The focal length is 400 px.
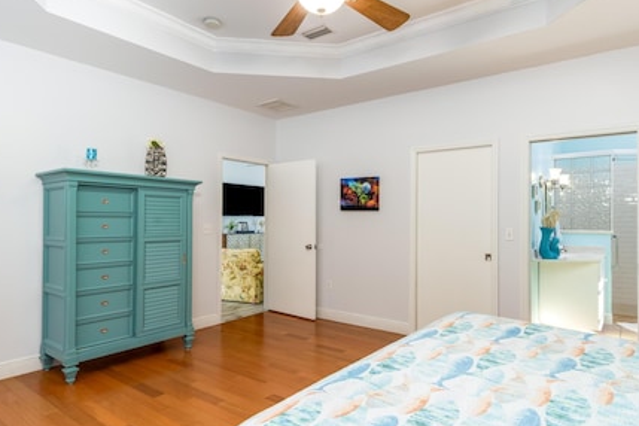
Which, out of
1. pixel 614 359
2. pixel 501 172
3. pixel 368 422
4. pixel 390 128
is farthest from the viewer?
pixel 390 128

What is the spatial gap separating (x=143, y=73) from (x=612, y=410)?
4.05 m

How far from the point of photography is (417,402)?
1318mm

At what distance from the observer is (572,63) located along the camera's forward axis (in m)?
3.47

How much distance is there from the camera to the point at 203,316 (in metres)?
4.45

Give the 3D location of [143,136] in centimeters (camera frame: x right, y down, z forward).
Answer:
(-176, -77, 395)

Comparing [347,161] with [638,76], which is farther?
[347,161]

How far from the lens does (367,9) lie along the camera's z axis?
2.37 meters

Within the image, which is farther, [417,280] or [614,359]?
[417,280]

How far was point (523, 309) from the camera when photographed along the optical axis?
365cm

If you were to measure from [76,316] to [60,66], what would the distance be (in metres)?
2.10

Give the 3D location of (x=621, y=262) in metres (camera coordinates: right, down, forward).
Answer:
(3.87, 0.64, 5.20)

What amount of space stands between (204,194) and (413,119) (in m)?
2.46

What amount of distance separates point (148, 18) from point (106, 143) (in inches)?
47.5

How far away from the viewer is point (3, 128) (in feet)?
9.98

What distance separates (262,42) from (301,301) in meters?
2.97

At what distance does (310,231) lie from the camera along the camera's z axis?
491 centimetres

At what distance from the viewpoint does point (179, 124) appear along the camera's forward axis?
4.26 m

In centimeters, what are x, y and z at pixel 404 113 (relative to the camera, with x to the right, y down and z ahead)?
(93, -109, 441)

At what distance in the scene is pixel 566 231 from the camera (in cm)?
560

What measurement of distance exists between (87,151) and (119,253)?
3.22 feet

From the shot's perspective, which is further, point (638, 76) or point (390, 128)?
point (390, 128)

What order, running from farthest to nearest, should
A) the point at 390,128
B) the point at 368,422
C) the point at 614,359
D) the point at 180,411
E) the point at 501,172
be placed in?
the point at 390,128, the point at 501,172, the point at 180,411, the point at 614,359, the point at 368,422
